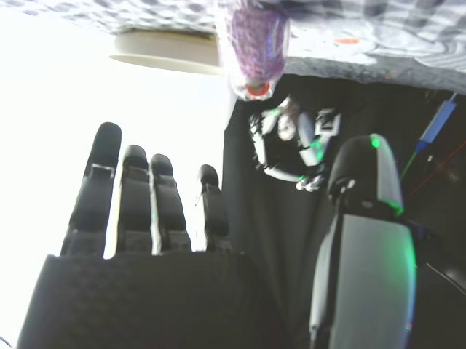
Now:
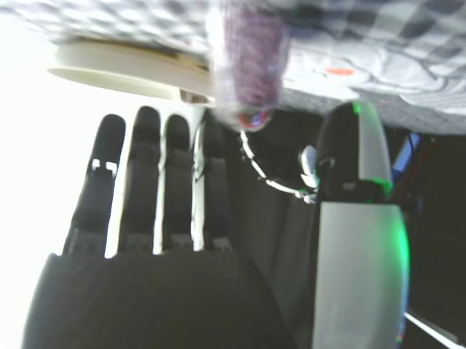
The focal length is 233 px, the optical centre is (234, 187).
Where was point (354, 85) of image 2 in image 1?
[366, 51]
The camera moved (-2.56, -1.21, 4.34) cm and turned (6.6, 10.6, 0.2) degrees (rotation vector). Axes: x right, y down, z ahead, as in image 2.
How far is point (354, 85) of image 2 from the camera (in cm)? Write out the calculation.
Same point in image 1: (366, 51)
Lens distortion: too large to triangulate
Estimated depth ≈ 21.5 cm
